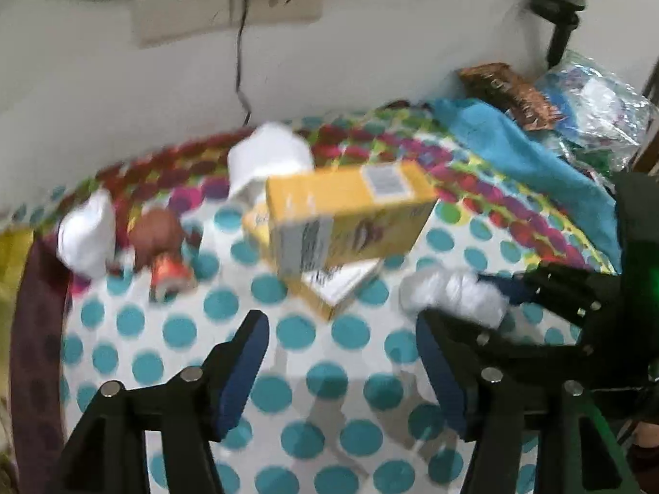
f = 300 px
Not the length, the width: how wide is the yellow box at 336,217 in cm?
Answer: 5.3
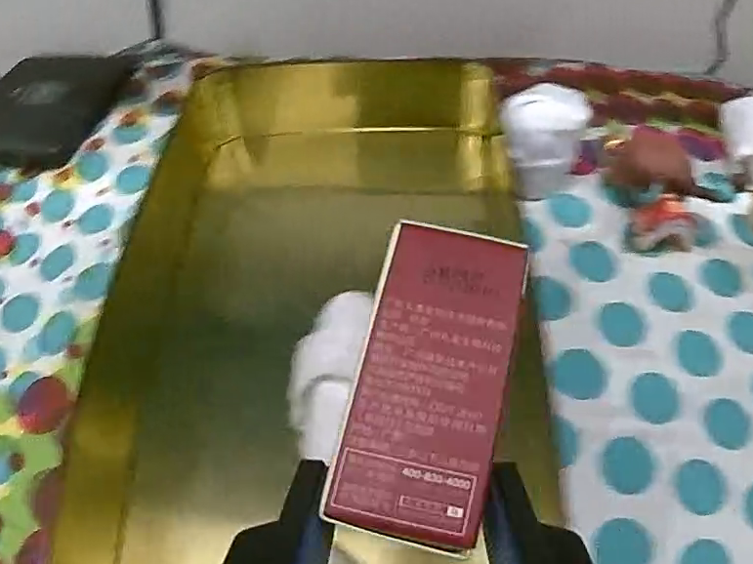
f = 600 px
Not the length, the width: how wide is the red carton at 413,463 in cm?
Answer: 2.8
